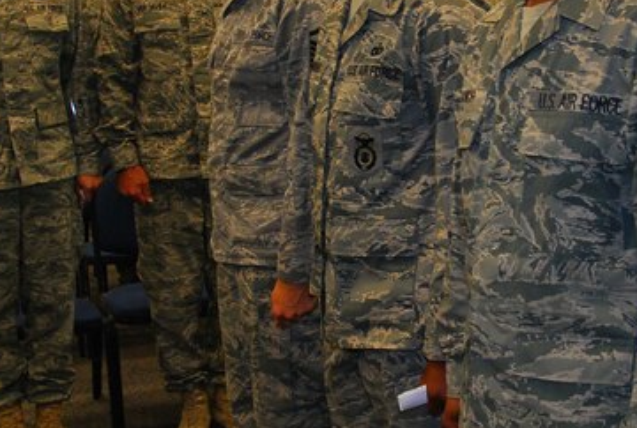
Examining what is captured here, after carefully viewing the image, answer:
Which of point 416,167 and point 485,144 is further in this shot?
point 416,167

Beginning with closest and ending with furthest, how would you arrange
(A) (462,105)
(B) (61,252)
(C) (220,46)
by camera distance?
(A) (462,105)
(C) (220,46)
(B) (61,252)

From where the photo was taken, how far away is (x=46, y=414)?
3.88 meters

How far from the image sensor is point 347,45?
2281mm

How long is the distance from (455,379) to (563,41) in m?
0.59

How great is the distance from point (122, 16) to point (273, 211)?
1417mm

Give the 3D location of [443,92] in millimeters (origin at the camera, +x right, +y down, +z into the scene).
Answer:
(243, -236, 2140)

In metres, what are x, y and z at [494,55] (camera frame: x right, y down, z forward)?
(0.29, -0.26, 1.79)

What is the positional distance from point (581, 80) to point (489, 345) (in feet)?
1.41

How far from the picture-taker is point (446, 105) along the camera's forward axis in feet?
6.91

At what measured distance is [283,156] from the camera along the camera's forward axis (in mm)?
2764

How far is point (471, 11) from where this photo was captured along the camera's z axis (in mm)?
2179

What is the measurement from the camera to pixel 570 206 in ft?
5.28

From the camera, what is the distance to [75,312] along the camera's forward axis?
13.8 ft

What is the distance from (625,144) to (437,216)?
48 cm

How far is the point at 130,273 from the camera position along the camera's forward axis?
5.35 m

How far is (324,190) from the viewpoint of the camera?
7.55 ft

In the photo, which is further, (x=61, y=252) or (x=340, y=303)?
(x=61, y=252)

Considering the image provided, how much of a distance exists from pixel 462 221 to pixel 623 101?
0.38 m

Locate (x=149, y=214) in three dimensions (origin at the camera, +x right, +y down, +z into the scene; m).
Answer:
(-0.58, 0.00, 3.90)

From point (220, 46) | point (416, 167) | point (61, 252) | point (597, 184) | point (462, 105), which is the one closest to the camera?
point (597, 184)

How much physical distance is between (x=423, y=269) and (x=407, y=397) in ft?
0.80

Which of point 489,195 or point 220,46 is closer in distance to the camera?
point 489,195
